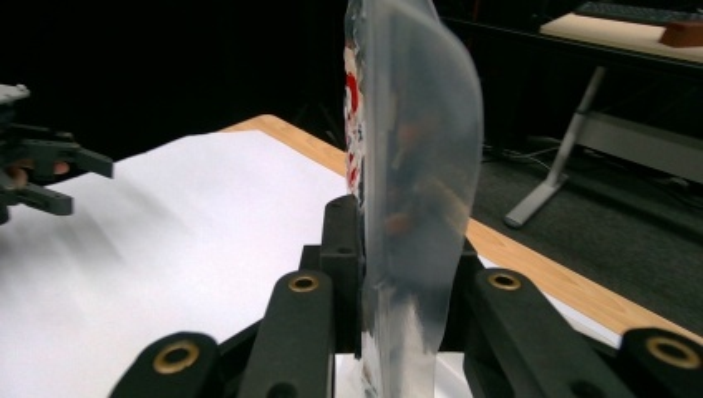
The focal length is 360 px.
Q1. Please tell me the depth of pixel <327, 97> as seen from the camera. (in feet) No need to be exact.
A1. Roughly 5 feet

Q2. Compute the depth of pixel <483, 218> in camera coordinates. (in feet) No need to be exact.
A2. Roughly 5 feet

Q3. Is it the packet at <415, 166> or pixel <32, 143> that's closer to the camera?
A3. The packet at <415, 166>

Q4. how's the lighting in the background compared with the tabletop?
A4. the background is very dark while the tabletop is brightly lit.

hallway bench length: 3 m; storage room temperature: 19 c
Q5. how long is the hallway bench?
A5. 3 m

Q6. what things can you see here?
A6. a translucent plastic packet, black gripper fingers, another gripper, a white-covered table, a desk with a metal leg, a keyboard, some cables

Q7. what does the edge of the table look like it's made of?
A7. light wood

